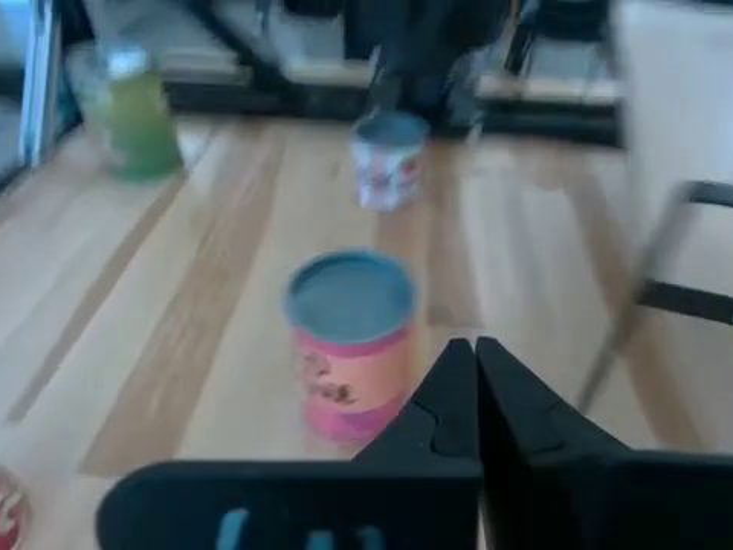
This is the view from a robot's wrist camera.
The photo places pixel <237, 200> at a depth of 447 mm.
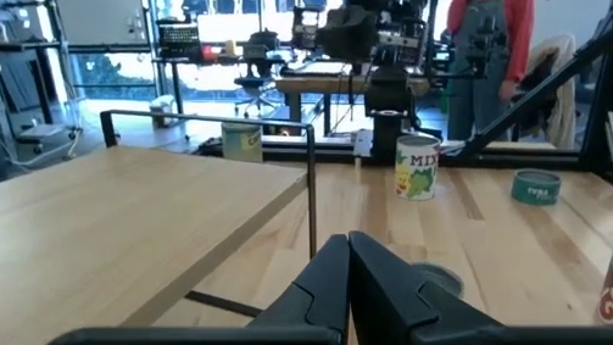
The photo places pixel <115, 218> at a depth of 220 mm.
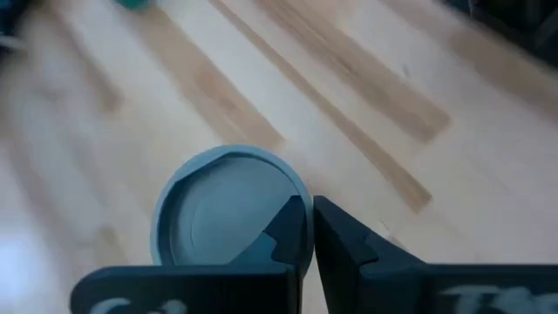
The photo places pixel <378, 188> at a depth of 175 mm.
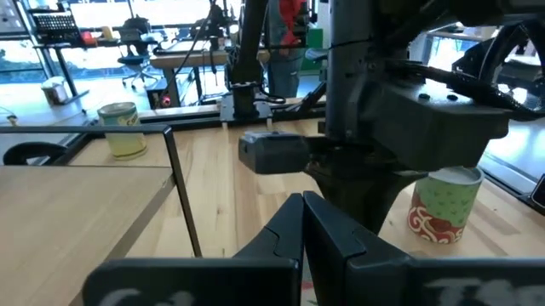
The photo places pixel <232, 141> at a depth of 592 mm.
